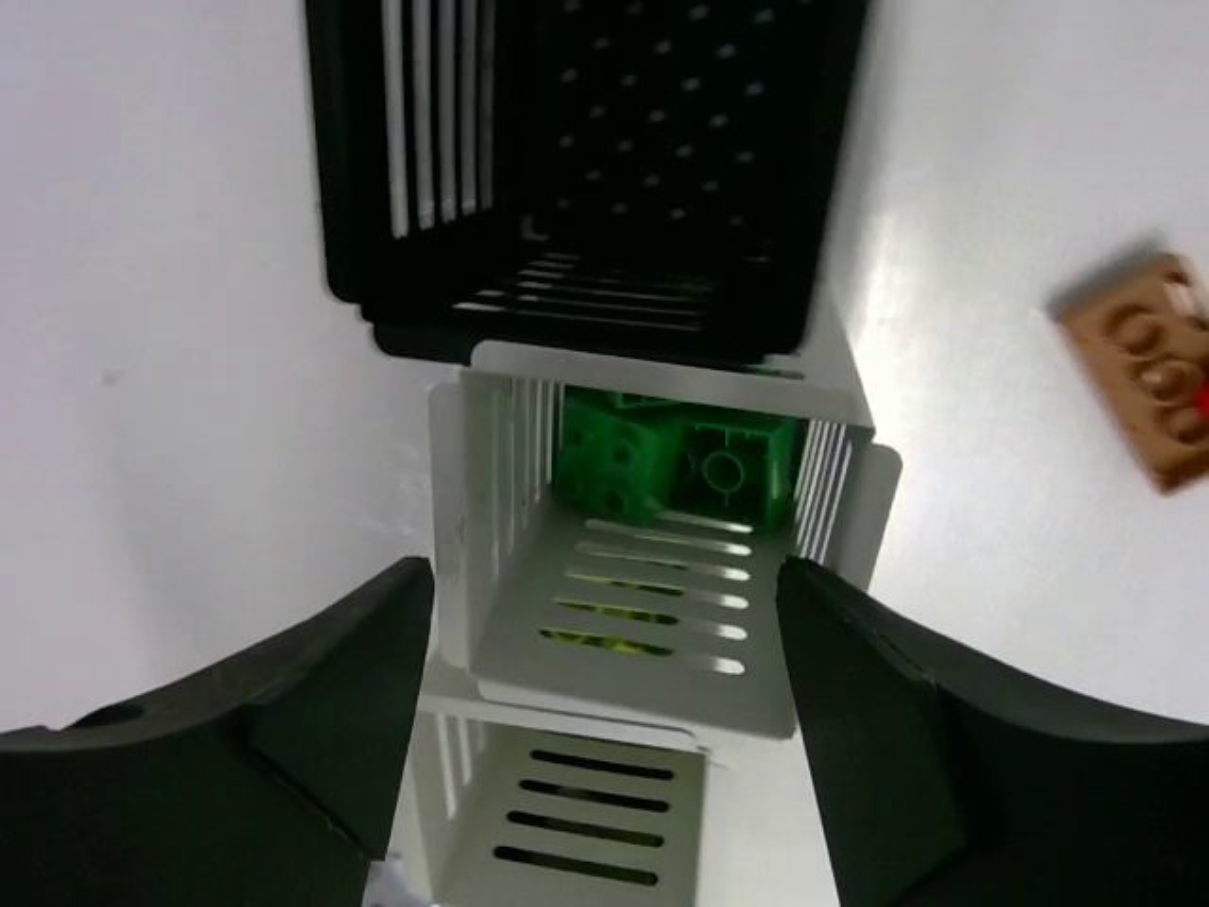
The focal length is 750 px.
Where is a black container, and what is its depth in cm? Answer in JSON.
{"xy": [577, 174], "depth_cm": 21.6}
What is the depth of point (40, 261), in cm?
25.8
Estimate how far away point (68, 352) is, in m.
0.273
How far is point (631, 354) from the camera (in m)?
0.130
